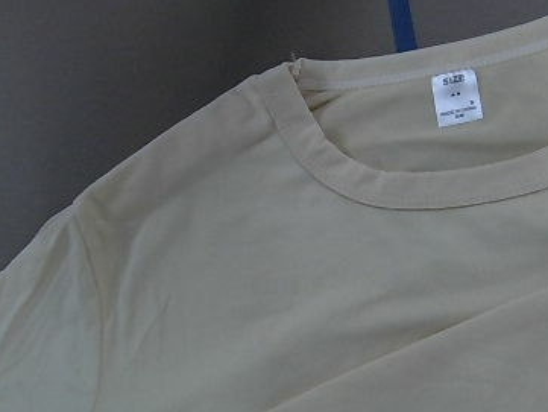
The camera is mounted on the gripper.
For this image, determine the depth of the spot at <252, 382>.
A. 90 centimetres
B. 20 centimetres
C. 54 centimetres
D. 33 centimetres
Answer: D.
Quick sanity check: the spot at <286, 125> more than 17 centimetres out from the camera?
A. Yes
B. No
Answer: A.
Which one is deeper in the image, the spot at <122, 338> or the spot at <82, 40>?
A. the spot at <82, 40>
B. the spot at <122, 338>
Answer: A.
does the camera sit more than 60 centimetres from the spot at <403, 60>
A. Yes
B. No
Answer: B.
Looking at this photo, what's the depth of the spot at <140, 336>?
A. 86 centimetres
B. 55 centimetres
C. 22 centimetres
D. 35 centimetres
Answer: D.
